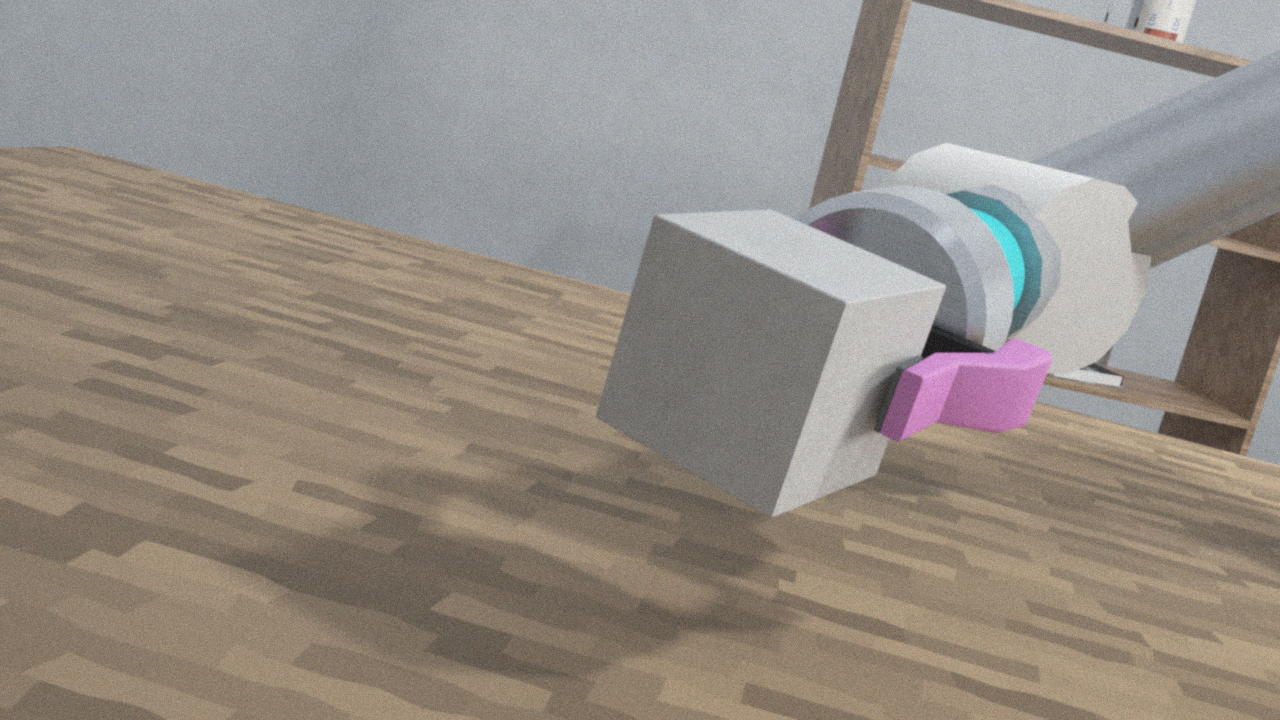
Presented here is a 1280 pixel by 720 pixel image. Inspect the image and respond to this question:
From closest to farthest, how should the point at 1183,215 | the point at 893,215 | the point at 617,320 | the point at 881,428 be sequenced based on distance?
the point at 881,428 → the point at 893,215 → the point at 1183,215 → the point at 617,320

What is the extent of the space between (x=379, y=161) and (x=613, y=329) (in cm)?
321.0

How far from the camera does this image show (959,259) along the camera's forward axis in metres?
0.41

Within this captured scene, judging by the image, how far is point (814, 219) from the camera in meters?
0.42

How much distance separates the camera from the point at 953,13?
12.672 feet

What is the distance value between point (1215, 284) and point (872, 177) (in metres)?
1.71

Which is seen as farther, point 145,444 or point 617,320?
point 617,320

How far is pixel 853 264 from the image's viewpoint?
34.9 centimetres

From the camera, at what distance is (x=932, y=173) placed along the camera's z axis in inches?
22.83

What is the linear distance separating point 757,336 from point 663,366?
2.9 centimetres

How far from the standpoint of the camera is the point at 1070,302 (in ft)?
1.79

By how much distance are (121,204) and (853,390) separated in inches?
23.25

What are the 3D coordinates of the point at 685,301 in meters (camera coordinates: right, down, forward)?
(0.011, -0.015, 0.336)

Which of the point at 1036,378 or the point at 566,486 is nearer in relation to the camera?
the point at 1036,378

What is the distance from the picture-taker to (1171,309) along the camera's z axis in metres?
4.11

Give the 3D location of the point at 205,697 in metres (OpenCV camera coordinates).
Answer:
(-0.091, 0.071, 0.282)

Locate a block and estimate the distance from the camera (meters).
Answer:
[763,353], 0.325 meters

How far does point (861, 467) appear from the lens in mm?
363
